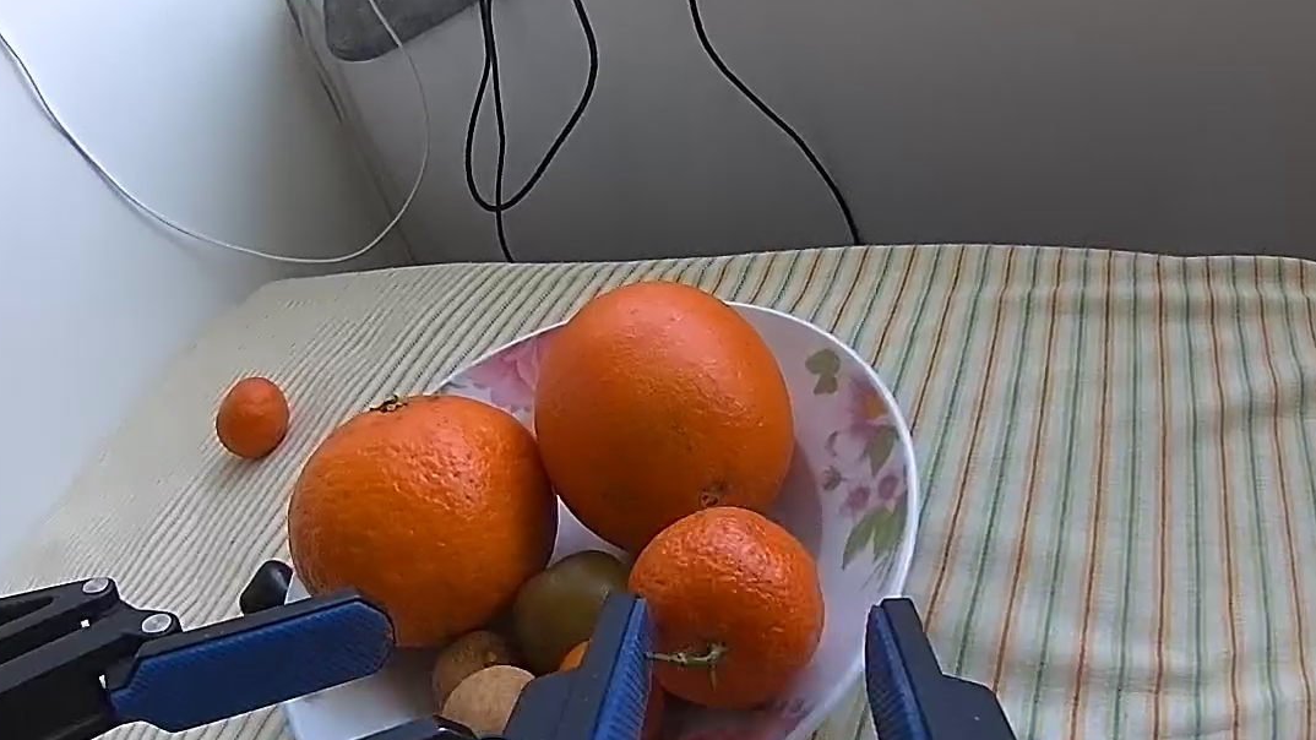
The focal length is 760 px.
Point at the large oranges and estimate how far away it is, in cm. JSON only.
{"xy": [561, 464], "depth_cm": 17.2}
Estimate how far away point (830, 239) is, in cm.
46.5
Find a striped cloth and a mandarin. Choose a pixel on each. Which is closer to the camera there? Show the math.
Striped cloth: pixel (1238, 511), depth ≈ 16.7 cm
Mandarin: pixel (729, 605), depth ≈ 12.5 cm
Compare the depths: 12.5 < 16.7
Closer: mandarin
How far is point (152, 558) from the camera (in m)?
0.273
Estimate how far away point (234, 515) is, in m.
0.280
